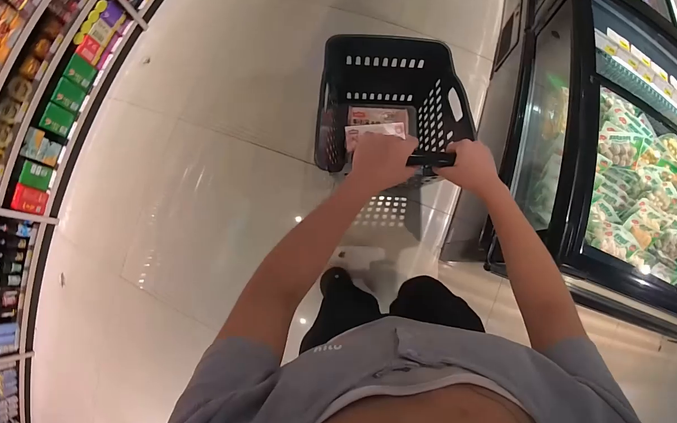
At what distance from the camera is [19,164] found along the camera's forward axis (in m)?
1.007

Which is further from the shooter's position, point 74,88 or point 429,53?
point 74,88

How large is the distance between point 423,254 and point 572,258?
0.783 metres

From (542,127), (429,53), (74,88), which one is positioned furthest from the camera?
(74,88)

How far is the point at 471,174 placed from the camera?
49.7 centimetres

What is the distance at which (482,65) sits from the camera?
134.8 centimetres

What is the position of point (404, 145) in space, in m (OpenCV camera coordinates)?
(0.102, -0.101, 0.522)

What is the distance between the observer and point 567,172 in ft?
1.794

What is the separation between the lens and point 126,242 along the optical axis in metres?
1.328

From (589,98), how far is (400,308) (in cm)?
68.3

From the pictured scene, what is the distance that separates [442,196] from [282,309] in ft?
3.510

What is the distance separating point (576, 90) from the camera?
56.1cm

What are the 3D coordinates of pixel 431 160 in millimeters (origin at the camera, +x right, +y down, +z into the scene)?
(147, -80, 528)

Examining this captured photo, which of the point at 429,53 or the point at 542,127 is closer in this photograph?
the point at 542,127

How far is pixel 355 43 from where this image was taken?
93.2 cm

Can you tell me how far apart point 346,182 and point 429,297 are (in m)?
0.594

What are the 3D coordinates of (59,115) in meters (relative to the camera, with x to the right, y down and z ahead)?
(-1.286, -0.436, 1.156)

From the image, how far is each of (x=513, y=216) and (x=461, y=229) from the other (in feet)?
2.897

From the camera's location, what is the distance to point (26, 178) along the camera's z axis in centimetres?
105.5

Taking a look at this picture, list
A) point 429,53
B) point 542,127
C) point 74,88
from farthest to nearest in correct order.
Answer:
point 74,88 > point 429,53 > point 542,127

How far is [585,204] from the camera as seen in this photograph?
1.725ft

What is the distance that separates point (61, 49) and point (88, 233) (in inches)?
33.97
